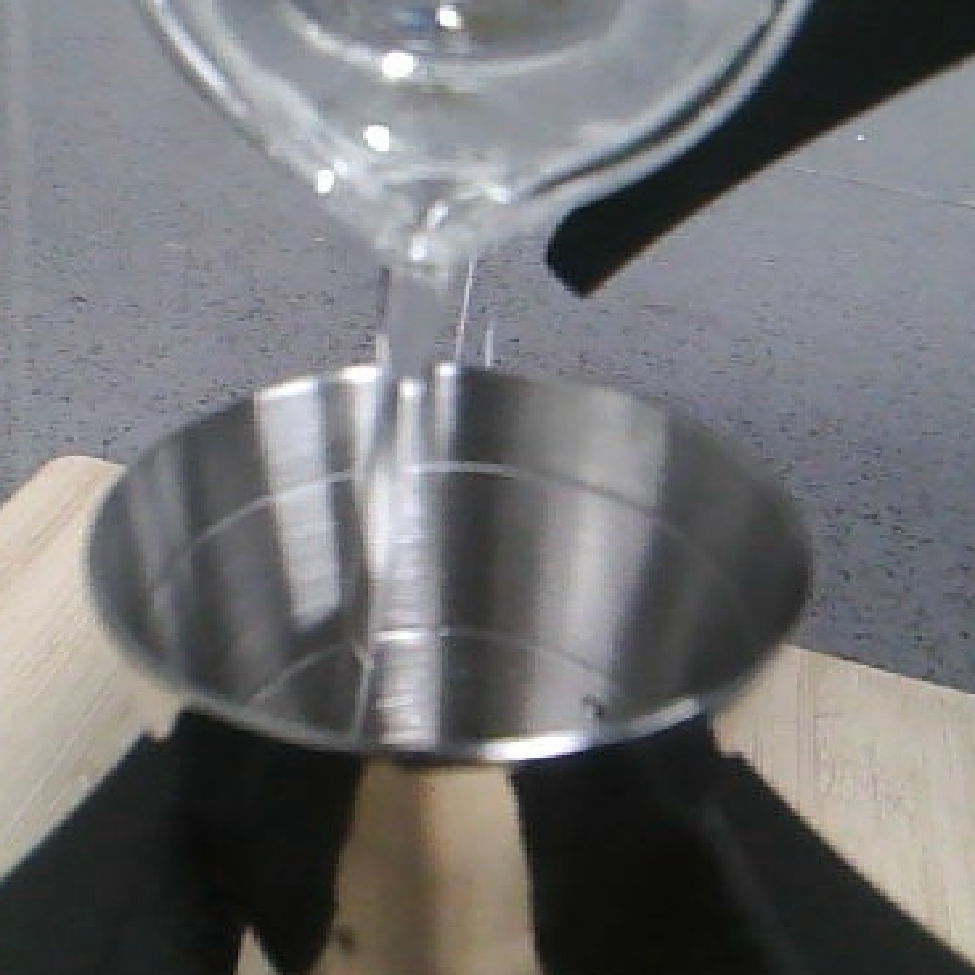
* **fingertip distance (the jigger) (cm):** 4.8
